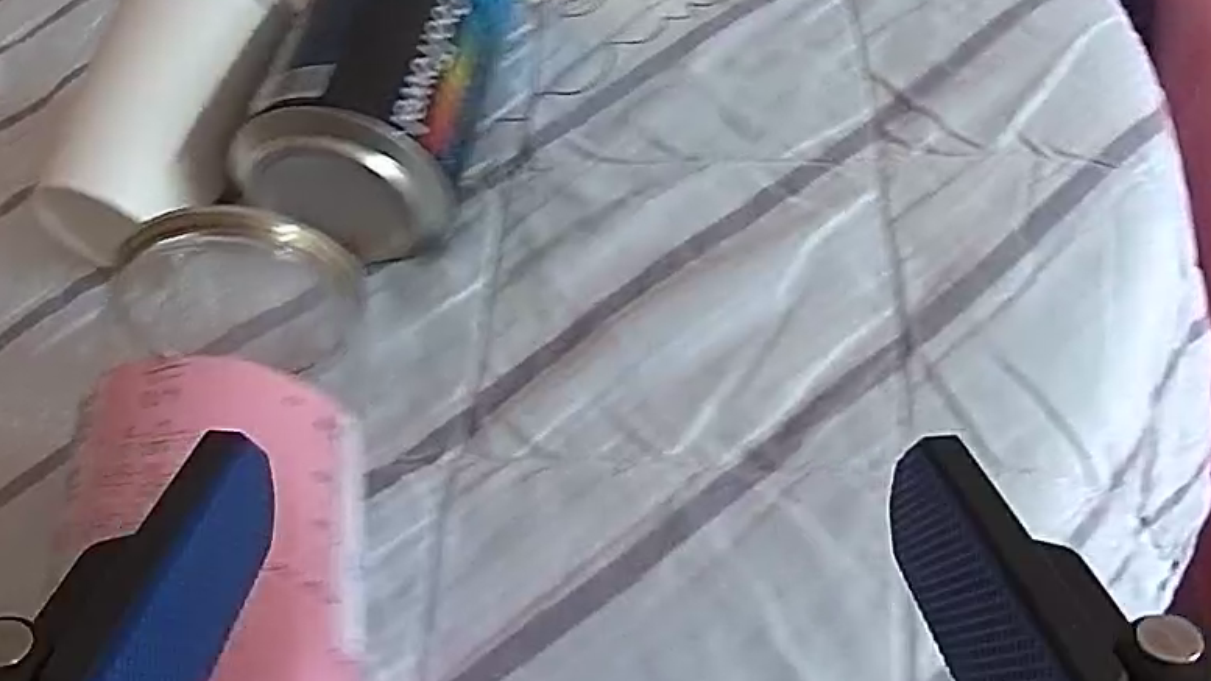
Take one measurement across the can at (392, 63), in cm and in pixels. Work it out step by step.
Physical size ≈ 5.8 cm
Opposite edges: (304, 19), (486, 110)
Apparent size = sqrt((486 - 304)^2 + (110 - 19)^2) = 203 px
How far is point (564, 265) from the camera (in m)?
0.26
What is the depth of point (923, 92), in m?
0.28
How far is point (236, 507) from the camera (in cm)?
10.7
